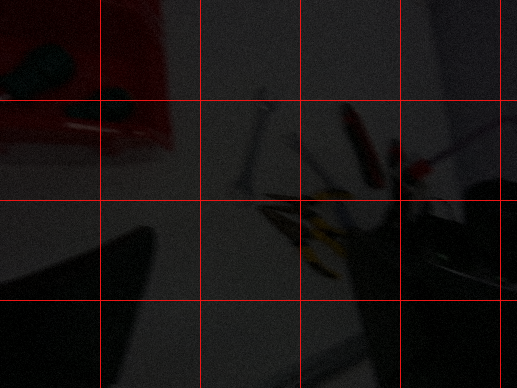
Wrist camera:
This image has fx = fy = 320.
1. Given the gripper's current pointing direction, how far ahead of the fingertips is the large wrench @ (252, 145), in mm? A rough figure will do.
I'd say 231 mm.
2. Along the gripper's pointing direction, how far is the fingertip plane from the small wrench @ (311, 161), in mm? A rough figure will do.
About 256 mm.
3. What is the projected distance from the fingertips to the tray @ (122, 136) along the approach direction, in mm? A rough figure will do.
The tray @ (122, 136) is 117 mm ahead.
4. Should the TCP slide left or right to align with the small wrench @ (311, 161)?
Right, I think.
